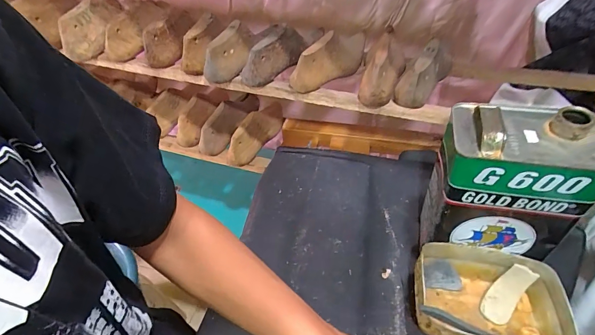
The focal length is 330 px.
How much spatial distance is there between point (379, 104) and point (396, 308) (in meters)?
0.327

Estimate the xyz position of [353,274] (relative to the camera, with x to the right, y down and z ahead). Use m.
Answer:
(0.091, 0.173, 0.533)

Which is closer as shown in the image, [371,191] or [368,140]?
[371,191]

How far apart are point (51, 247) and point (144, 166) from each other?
0.365ft

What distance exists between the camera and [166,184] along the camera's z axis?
1.089 feet

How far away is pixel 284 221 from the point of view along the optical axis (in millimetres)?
601

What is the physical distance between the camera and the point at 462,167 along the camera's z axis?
392 millimetres

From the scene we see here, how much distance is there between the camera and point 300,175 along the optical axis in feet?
2.244

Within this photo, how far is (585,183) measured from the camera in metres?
0.361

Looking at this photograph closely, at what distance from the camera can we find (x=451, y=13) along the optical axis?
747 mm

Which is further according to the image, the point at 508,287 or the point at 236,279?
the point at 508,287

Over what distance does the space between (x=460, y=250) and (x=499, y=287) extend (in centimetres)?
7.8

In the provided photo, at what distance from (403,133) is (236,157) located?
38.5cm

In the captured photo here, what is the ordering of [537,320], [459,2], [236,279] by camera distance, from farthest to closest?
[459,2] > [537,320] > [236,279]

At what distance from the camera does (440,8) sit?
0.746 metres

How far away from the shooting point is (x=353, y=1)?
2.640 ft

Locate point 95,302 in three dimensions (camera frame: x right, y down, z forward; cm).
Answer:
(-15.5, 10.4, 25.4)

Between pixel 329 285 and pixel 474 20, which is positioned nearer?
pixel 329 285

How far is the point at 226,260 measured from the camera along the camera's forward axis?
1.129 feet

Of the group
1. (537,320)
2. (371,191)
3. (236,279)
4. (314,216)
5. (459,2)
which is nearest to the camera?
(236,279)

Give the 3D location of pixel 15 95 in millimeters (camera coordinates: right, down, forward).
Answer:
(-158, -41, 186)

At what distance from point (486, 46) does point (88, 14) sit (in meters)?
0.890

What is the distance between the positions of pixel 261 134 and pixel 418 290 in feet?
1.517
